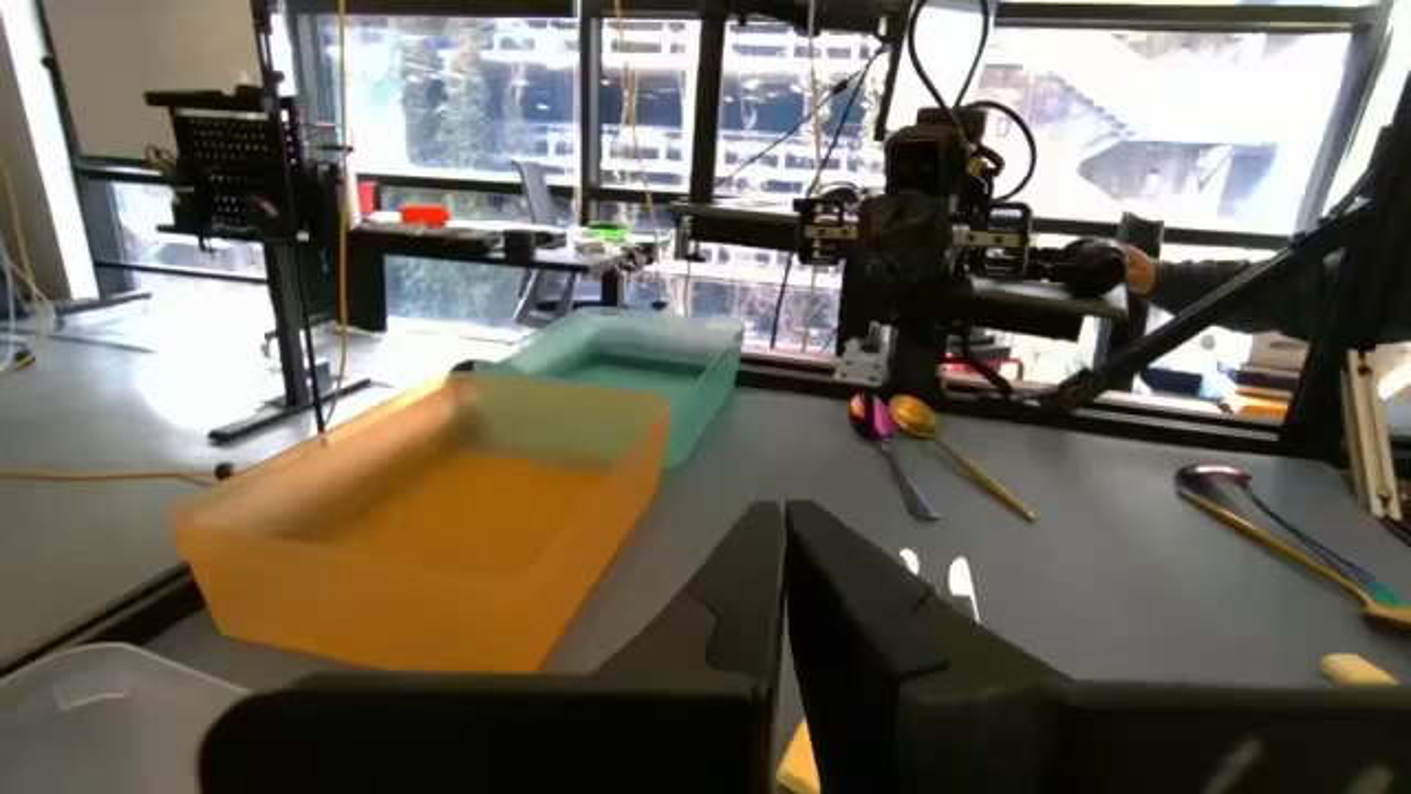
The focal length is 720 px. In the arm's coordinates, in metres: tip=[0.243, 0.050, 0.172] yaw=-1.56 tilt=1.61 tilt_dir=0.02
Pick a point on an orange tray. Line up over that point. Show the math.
Orange tray: pixel (404, 574)
Spot straight below the gripper: below the picture
Error right in the picture: about -0.136 m
Error up in the picture: about 0.171 m
Picture right, in the arm's axes = (cos(yaw), sin(yaw)) = (cos(-1.56), sin(-1.56)) = (0.011, -1.000)
Picture up, in the arm's axes = (-sin(yaw), cos(yaw)) = (1.000, 0.011)
Move = error right * picture right + error up * picture up = -0.136 * (0.011, -1.000) + 0.171 * (1.000, 0.011) = (0.170, 0.138) m
Target = tip + move = (0.243, 0.050) + (0.170, 0.138) = (0.413, 0.188) m
Length of the move = sqrt(0.170^2 + 0.138^2) = 0.219 m
Lined up before the move (within 0.02 m)? 0.219 >= 0.02, so no
